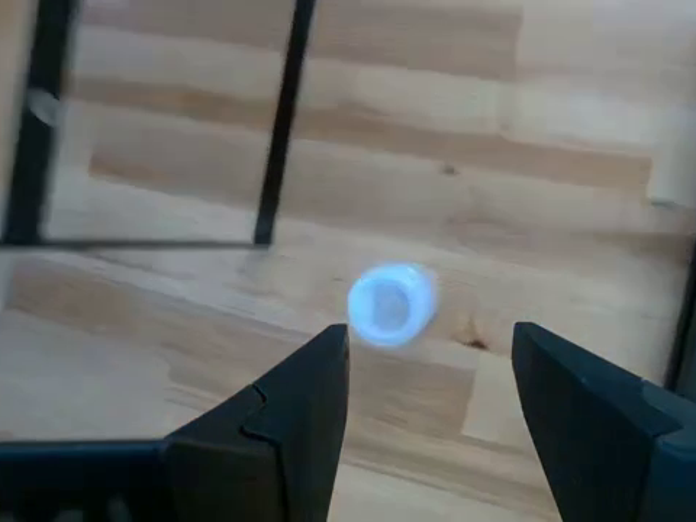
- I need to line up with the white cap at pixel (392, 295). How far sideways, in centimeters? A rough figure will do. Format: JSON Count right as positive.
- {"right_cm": -1}
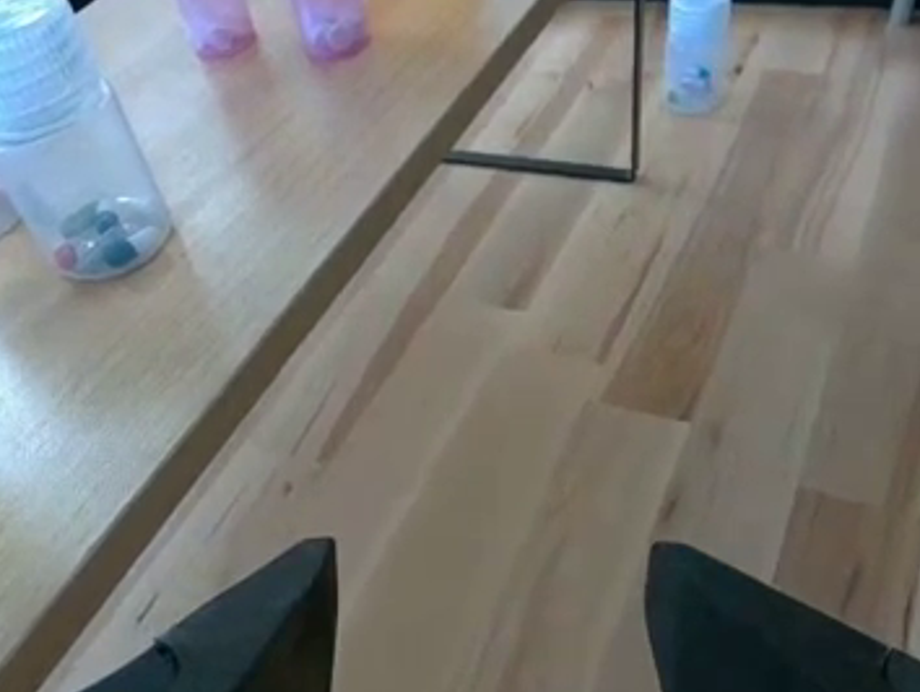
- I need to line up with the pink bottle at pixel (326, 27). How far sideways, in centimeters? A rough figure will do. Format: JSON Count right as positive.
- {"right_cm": -4}
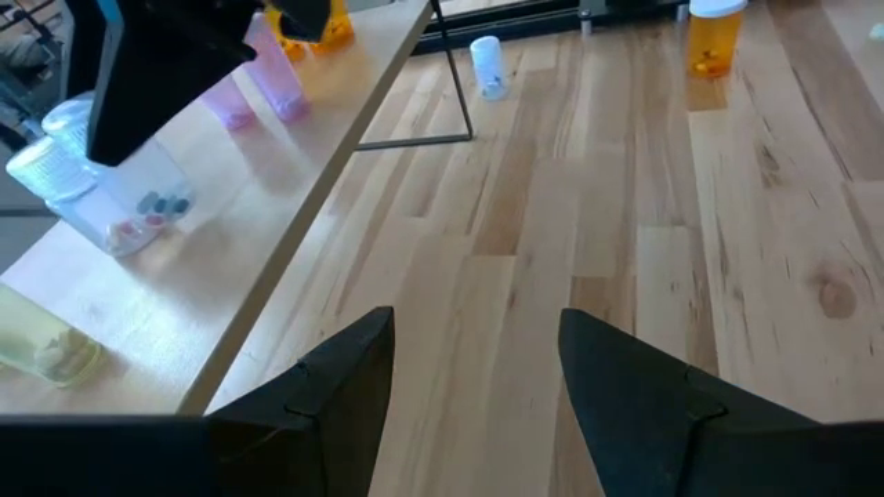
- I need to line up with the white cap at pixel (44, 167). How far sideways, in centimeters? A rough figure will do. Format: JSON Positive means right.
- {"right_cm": -20}
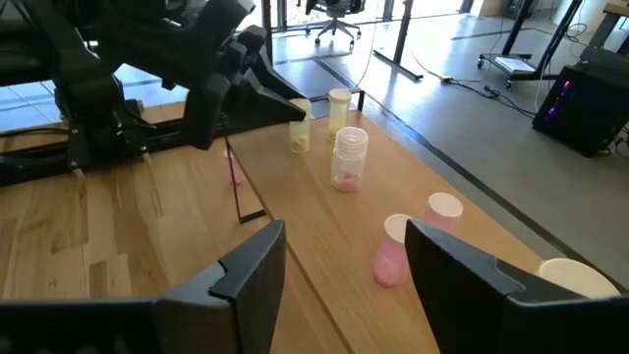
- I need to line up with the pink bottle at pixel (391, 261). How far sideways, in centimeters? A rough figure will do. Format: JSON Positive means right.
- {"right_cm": 4}
